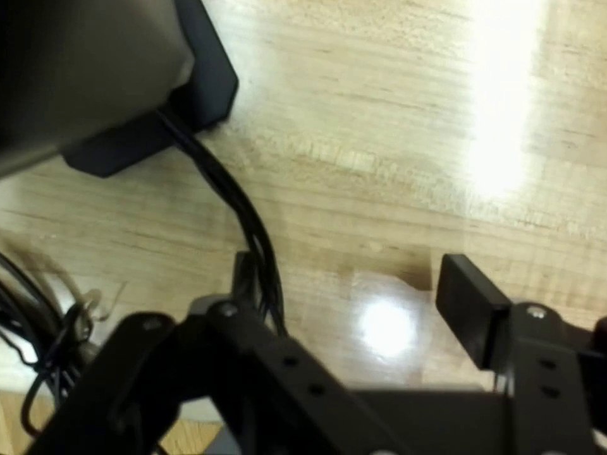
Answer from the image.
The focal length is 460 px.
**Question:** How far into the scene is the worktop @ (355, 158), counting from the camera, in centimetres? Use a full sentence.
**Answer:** The worktop @ (355, 158) sits 17.3 centimetres from the camera.

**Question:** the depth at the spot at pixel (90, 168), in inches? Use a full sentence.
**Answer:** The distance between the lens and the spot at pixel (90, 168) is 6.2 inches.

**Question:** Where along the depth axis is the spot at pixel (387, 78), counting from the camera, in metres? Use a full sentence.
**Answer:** The spot at pixel (387, 78) appears at a camera distance of 0.171 metres.

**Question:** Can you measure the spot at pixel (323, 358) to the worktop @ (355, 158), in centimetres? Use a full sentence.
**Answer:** The estimated distance from the worktop @ (355, 158) to the spot at pixel (323, 358) is 7.8 centimetres.

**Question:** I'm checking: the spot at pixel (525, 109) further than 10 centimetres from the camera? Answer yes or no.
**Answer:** yes

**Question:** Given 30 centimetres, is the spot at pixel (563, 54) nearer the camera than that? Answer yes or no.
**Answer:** yes

